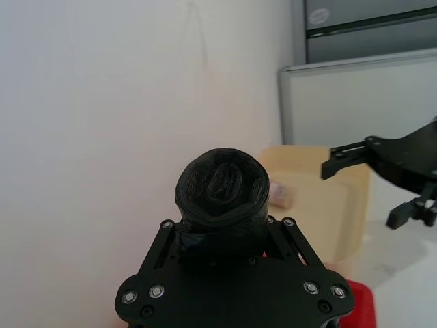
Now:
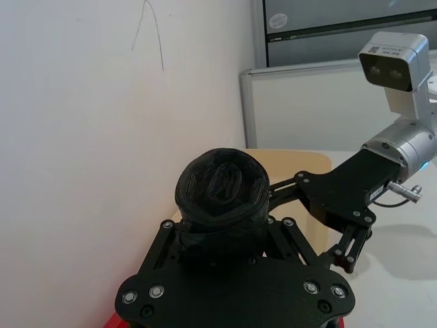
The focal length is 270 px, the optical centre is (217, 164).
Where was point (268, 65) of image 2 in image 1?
[307, 62]
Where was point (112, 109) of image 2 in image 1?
[158, 105]
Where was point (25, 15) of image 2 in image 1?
[92, 24]
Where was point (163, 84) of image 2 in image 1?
[204, 82]
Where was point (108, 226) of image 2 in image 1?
[153, 212]
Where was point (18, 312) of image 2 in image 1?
[81, 278]
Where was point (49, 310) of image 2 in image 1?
[104, 280]
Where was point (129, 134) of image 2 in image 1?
[173, 128]
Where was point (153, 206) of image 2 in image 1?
hidden
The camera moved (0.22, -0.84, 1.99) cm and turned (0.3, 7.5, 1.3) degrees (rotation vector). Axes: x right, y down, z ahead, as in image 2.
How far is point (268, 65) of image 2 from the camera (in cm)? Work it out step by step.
Match in image 1: (307, 62)
Lens distortion: small
With the camera's turn undone = (307, 62) rotated by (-0.3, -7.5, -1.3) degrees = (267, 65)
Shift in x = 267 - 268 = -1 px, too small to triangulate
Depth ~ 120.9 cm
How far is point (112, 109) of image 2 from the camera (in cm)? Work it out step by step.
Match in image 1: (158, 105)
Lens distortion: small
With the camera's turn undone = (158, 105) rotated by (-0.3, -7.5, -1.3) degrees = (118, 106)
Shift in x = 118 - 112 = 6 px, too small to triangulate
Depth ~ 33.9 cm
